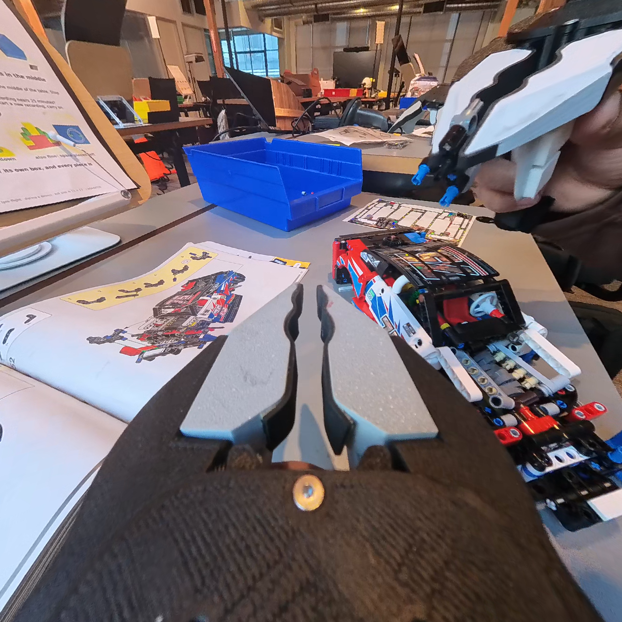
From where this photo was taken, how far away is the spot at (x=591, y=122)? Tell me briefly. -> The spot at (x=591, y=122) sits 0.136 meters from the camera.
Is the distance from the camera to the spot at (x=45, y=95) greater than the distance to the spot at (x=543, y=15)? (yes/no) -> Yes.
camera to the spot at (x=574, y=11) distance pls
Use a full sentence. -> From the viewpoint of this photo, the spot at (x=574, y=11) is 0.142 meters away.
Give me the range from the camera to the spot at (x=35, y=390). Use a full sentence. -> The camera's distance to the spot at (x=35, y=390) comes out to 0.174 meters.
Figure out whether the spot at (x=586, y=253) or the spot at (x=332, y=175) is nearer the camera. Use a full sentence. -> Looking at the spot at (x=332, y=175) and the spot at (x=586, y=253), the camera sits closer to the spot at (x=586, y=253).
Please estimate how far the spot at (x=574, y=11) lies from the spot at (x=586, y=253). Use a full sentence. -> Measured point to point, the spot at (x=574, y=11) and the spot at (x=586, y=253) are 0.168 meters apart.
